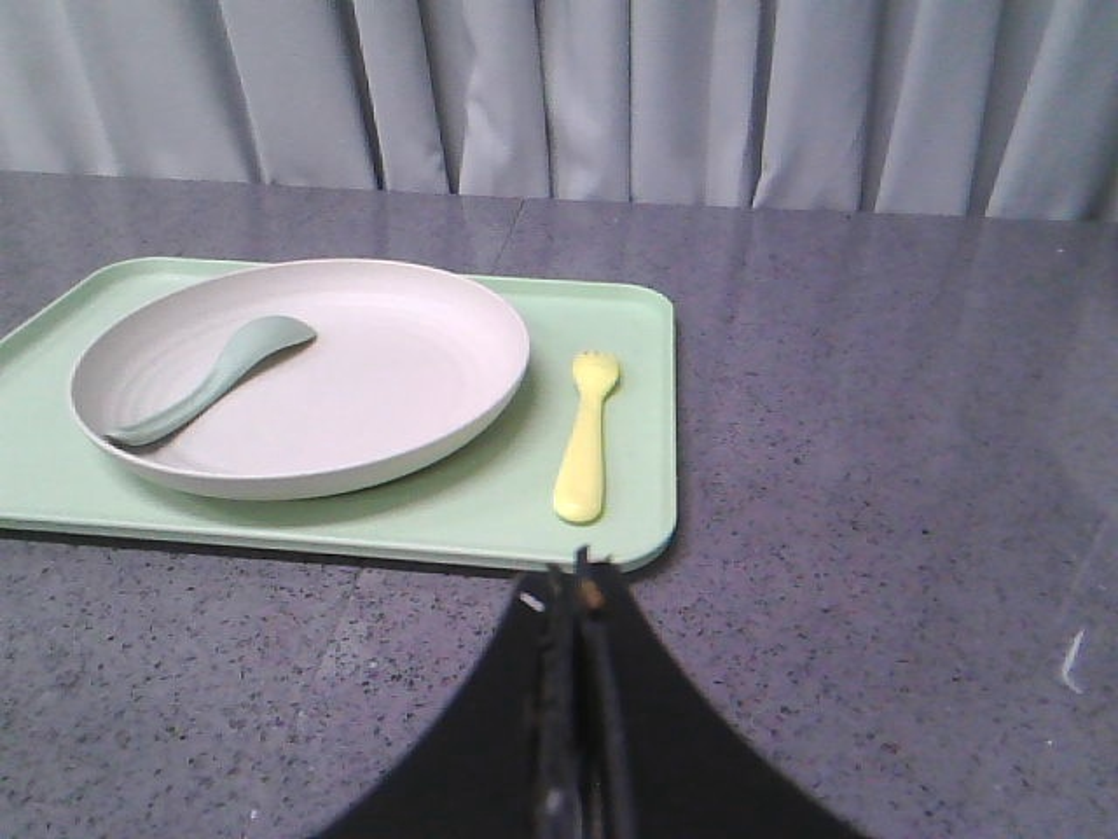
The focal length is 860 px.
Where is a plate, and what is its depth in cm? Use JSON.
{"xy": [416, 357], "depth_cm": 48.9}
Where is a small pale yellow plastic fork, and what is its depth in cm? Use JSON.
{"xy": [580, 485], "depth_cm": 38.9}
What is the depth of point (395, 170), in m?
0.757
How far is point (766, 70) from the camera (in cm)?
69.9
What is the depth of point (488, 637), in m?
0.326
